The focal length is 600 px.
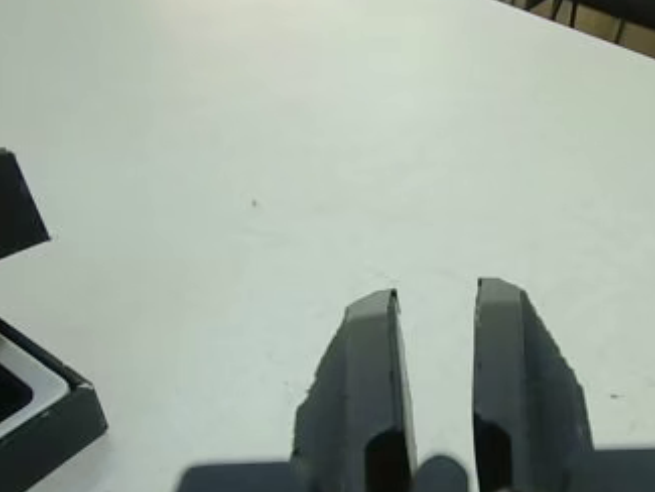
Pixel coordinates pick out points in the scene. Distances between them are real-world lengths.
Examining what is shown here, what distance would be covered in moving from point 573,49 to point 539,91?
0.123m

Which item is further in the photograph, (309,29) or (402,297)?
(309,29)

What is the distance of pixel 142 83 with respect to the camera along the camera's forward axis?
39.0 centimetres

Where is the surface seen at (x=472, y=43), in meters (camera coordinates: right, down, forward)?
(0.119, -0.166, 0.502)

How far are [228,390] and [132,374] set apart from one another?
31mm

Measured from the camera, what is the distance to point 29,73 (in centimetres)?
38.5

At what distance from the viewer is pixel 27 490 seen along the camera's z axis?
0.173 meters

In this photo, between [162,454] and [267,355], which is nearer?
[162,454]

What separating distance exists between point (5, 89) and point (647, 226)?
13.69 inches

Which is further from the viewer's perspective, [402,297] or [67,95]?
[67,95]

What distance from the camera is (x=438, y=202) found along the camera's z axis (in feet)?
0.998

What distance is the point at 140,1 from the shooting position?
1.665ft

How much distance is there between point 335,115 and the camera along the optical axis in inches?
14.85

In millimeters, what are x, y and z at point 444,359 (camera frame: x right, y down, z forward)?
(43, 42, 216)

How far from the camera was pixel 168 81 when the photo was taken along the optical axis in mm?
395

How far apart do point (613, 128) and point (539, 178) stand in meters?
0.107

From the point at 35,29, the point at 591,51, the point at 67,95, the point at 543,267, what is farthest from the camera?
the point at 591,51

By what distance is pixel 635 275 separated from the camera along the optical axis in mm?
263

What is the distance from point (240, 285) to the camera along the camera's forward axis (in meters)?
0.246

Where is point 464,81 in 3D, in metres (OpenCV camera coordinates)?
(0.098, -0.117, 0.435)

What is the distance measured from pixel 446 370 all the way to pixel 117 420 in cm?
10.7

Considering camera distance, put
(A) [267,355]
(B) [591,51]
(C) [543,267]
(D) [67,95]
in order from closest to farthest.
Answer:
(A) [267,355]
(C) [543,267]
(D) [67,95]
(B) [591,51]

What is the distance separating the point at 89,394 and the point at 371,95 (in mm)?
282
